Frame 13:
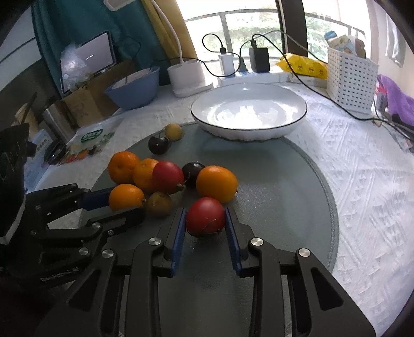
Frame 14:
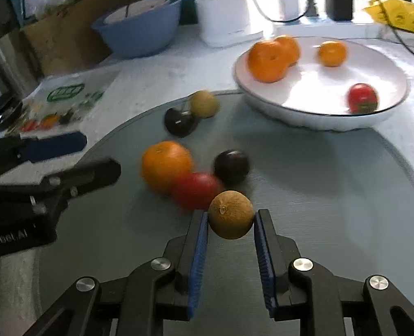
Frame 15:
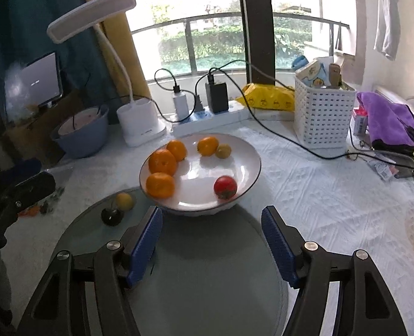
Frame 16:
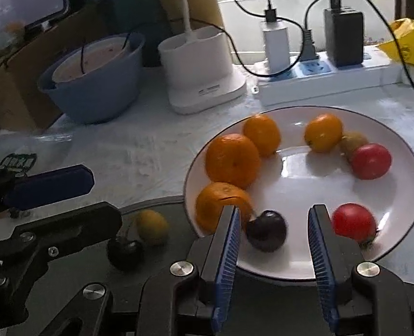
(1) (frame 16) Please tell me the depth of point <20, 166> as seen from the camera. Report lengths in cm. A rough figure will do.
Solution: Around 37 cm.
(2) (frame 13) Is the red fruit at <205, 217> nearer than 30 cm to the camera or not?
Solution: Yes.
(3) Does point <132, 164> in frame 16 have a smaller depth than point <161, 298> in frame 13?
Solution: No.
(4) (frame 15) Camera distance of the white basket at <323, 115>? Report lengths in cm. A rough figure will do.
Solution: Around 26 cm.
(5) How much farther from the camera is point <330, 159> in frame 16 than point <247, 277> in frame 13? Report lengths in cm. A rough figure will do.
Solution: 14 cm.
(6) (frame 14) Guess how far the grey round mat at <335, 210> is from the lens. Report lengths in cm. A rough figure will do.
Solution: Around 15 cm.
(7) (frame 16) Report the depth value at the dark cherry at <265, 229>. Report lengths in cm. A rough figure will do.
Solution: Around 18 cm.
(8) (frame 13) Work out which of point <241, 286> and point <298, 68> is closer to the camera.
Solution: Point <241, 286>.
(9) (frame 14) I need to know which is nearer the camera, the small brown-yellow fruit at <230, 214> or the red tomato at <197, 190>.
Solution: The small brown-yellow fruit.
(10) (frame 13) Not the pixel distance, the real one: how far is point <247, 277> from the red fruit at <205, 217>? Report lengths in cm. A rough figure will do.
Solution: Around 6 cm.
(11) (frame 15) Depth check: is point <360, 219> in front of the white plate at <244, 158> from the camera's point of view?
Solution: Yes.
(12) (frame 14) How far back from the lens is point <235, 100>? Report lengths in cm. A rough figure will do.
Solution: Around 25 cm.
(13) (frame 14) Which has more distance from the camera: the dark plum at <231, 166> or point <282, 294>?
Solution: The dark plum at <231, 166>.
